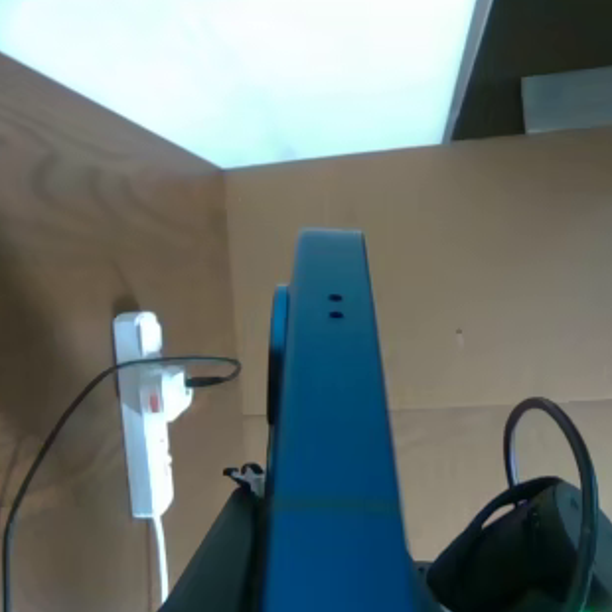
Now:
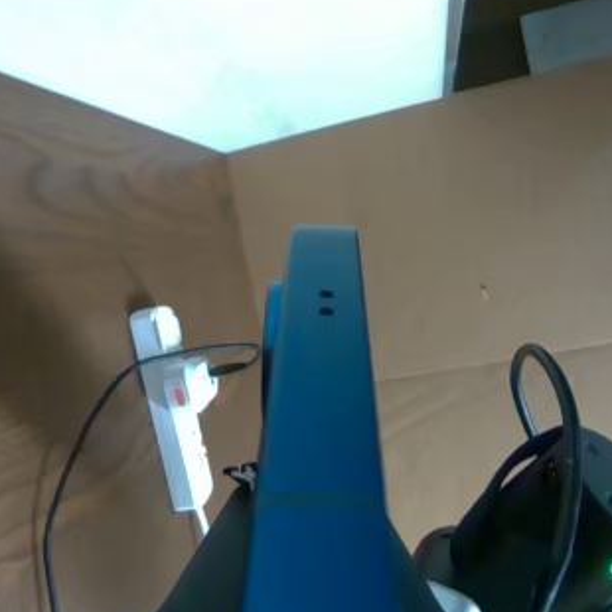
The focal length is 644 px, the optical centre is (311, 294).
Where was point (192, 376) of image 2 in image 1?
[168, 384]
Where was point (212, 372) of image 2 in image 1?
[188, 382]
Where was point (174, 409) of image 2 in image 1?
[146, 415]
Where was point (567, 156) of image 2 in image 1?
[554, 217]
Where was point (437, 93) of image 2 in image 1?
[436, 139]
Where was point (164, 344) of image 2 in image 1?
[145, 350]
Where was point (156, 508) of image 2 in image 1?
[116, 512]
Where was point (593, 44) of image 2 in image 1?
[588, 111]
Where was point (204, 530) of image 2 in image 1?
[165, 536]
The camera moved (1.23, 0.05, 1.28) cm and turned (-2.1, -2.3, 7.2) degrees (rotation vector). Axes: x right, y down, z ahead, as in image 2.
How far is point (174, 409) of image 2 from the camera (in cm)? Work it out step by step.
Same point in image 1: (146, 415)
Lens distortion: small
Corrected for the turn = (146, 415) rotated by (2.1, 2.3, -7.2) degrees = (189, 408)
Shift in x = 189 - 174 = 15 px
Pixels from centre = 189 - 311 = -122 px
Depth = (focal length × move right - pixels from centre × move ahead) / shift = (644 × 1.23 - (-122) × 1.28) / 15 = (792.12 - (-156.16)) / 15 = 948.28 / 15 = 63.2 cm
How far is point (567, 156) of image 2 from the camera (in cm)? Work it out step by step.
Same point in image 1: (554, 217)
Lens distortion: small
Corrected for the turn = (554, 217) rotated by (2.1, 2.3, -7.2) degrees = (572, 159)
Shift in x = 572 - 567 = 5 px, too small to triangulate
Depth by eye ≈ 90.3 cm
